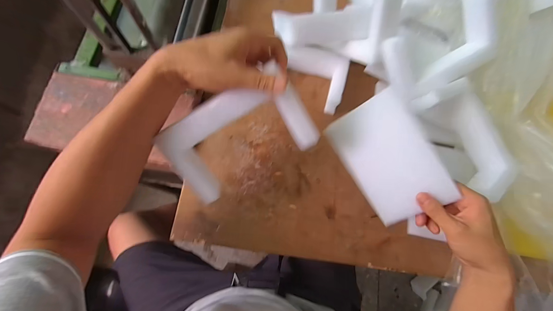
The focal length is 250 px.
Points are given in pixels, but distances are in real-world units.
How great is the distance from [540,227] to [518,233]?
2.9 cm

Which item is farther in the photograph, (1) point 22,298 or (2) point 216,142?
(2) point 216,142

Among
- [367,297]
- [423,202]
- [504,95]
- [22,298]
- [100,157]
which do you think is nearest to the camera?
[22,298]

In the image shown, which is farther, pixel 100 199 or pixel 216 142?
pixel 216 142

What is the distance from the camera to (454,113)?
1.324 ft

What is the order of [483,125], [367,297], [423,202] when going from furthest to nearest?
[367,297]
[483,125]
[423,202]

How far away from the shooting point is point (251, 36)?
27.1 centimetres

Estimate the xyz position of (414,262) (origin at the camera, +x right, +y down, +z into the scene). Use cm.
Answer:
(23.2, 18.0, 41.6)

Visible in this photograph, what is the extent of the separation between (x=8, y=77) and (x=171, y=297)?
1072 mm

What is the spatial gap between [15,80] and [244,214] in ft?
3.794

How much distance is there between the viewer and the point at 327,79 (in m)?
0.521

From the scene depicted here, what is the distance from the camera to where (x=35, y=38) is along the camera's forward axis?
39.27 inches

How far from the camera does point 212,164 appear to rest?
1.519 ft

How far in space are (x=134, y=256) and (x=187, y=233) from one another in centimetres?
23.7

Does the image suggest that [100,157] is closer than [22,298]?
No

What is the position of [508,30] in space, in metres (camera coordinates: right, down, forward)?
(0.413, -0.223, 0.439)

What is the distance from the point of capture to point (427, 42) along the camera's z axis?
1.518ft

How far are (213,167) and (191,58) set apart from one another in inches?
9.60

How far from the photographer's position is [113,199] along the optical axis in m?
0.288

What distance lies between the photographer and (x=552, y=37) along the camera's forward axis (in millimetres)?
457

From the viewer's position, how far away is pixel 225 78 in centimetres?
26.1

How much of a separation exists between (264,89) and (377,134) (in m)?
0.183

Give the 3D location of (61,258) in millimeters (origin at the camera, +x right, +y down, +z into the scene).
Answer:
(-215, 103, 247)
